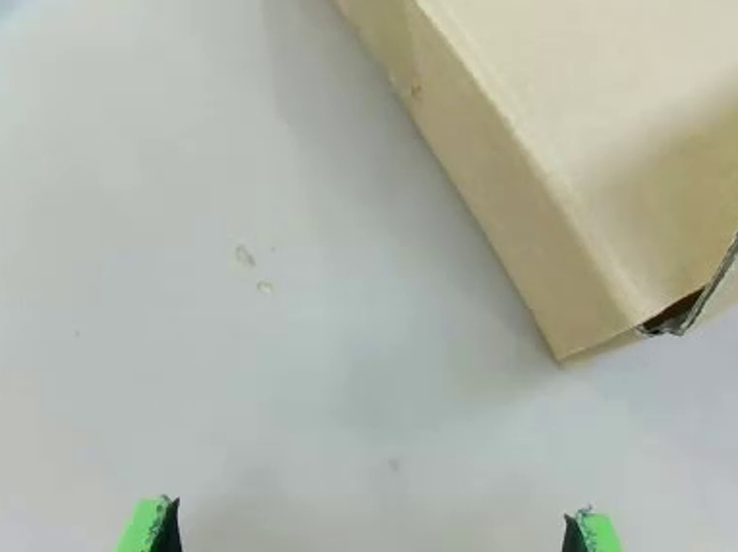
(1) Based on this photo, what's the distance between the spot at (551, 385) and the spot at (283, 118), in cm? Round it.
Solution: 14 cm
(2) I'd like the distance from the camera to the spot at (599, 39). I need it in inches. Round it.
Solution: 6 in
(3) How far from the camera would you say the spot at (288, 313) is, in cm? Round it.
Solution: 25 cm
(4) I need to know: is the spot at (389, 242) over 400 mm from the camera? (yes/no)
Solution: No
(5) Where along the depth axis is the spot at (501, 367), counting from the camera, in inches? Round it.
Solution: 9 in
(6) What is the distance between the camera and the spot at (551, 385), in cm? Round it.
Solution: 24 cm
